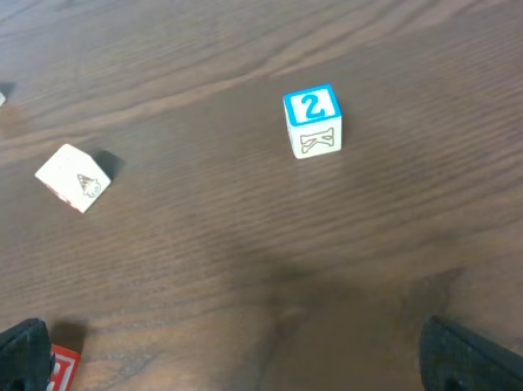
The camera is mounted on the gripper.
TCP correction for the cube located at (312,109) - 0.05 meters to the right, 0.03 meters up
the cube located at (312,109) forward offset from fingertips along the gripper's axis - 0.15 meters
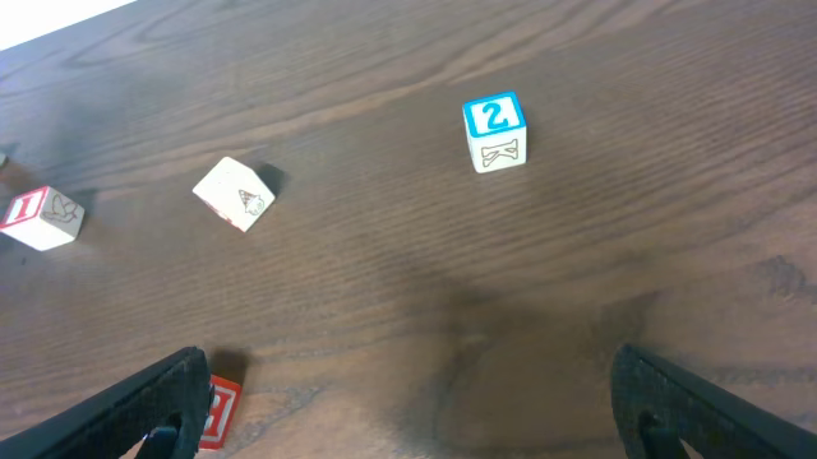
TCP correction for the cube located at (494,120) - 0.05 meters to the right, 0.03 meters up
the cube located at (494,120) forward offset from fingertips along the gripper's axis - 0.15 meters
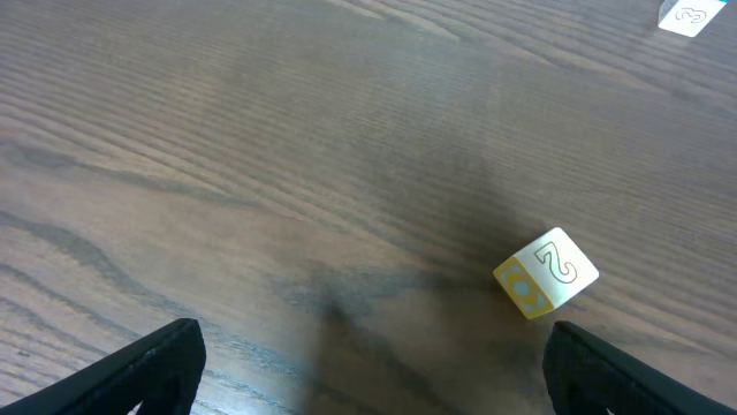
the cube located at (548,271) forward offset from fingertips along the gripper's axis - 0.07 meters
